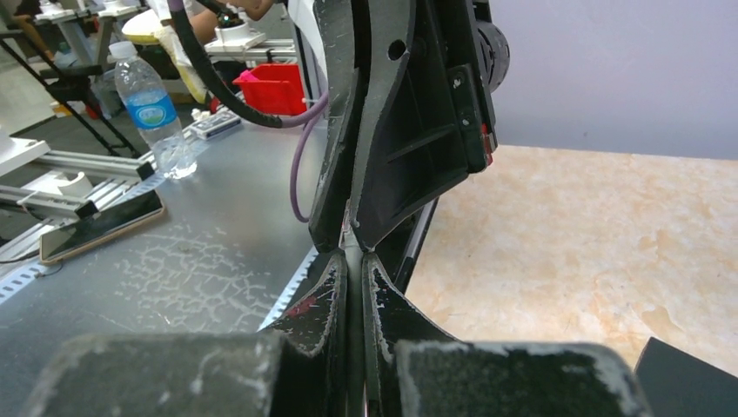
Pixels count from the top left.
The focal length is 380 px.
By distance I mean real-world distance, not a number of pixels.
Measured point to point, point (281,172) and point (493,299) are 402 millimeters apart.
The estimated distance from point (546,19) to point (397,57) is 535 millimeters.
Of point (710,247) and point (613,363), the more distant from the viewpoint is point (710,247).
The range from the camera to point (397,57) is 152 millimeters.
